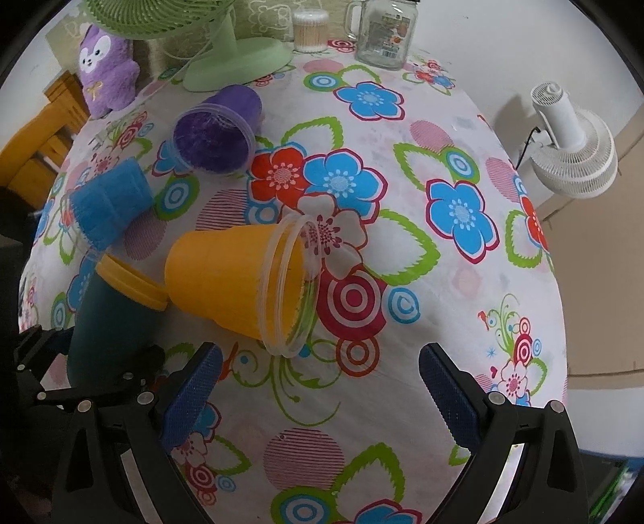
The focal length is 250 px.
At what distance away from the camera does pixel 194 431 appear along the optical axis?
14.3 cm

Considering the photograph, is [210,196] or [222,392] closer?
[222,392]

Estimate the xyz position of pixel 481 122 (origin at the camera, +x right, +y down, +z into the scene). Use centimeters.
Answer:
(22.5, -21.4, 24.2)

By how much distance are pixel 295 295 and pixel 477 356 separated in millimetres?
151

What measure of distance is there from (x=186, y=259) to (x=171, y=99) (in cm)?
31.9

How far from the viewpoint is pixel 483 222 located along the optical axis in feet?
0.64

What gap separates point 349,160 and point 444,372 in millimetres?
190

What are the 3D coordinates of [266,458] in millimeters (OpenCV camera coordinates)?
(-39, 131, 140)

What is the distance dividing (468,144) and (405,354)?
0.813 feet

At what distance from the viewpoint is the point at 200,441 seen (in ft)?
0.46

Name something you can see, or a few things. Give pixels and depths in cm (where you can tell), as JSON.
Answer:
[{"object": "flowered tablecloth", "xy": [403, 170], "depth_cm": 20.6}, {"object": "orange cup", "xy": [237, 282], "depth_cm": 10.8}, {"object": "green fan", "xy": [237, 60]}]

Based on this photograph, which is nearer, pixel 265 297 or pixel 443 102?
pixel 265 297

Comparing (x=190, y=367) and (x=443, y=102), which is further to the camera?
(x=443, y=102)

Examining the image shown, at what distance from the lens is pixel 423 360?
111mm

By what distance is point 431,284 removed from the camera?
177 mm

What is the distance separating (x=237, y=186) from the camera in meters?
0.20

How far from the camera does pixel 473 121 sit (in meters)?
0.24

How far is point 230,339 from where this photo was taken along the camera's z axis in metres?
0.16
